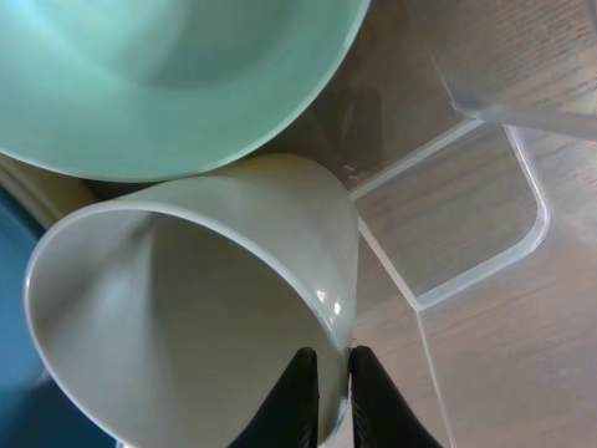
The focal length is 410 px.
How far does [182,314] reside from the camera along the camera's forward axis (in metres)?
0.142

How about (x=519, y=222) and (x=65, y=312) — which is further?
(x=519, y=222)

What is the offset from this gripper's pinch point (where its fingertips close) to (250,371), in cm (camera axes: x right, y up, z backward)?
(-2.4, -1.5, -4.2)

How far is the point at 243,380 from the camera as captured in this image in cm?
13.6

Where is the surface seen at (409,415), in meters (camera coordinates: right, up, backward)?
(0.017, -0.030, -0.061)

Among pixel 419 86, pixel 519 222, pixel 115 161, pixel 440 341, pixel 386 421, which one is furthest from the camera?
pixel 440 341

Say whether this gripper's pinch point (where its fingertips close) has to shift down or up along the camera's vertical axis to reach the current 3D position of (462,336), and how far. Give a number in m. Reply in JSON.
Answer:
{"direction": "down", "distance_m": 0.025}

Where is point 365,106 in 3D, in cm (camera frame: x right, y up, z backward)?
(2.7, 4.7, -15.9)

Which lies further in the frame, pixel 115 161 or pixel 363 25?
pixel 363 25

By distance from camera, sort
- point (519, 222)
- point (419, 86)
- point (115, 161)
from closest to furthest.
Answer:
point (115, 161), point (419, 86), point (519, 222)

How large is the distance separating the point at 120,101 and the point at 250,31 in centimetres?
4.6

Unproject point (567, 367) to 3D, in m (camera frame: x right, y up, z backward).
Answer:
(0.152, -0.081, -0.212)

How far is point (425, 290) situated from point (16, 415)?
0.198 m

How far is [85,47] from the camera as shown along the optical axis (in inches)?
5.23

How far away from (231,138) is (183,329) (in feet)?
0.230

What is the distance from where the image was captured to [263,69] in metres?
0.123

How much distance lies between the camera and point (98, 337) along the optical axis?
12.2cm

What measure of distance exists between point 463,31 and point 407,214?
0.076 meters

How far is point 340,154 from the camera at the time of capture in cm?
16.7

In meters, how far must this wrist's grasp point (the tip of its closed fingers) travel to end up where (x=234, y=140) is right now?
0.061

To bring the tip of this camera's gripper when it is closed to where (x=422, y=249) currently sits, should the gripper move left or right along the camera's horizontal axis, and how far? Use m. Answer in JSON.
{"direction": "right", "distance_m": 0.049}

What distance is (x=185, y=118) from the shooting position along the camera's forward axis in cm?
12.3

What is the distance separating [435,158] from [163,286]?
0.383ft

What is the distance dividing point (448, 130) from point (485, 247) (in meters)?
0.060

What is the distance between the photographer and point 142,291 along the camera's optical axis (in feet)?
0.444

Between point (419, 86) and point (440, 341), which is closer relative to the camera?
point (419, 86)

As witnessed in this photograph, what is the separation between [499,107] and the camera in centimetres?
15.6
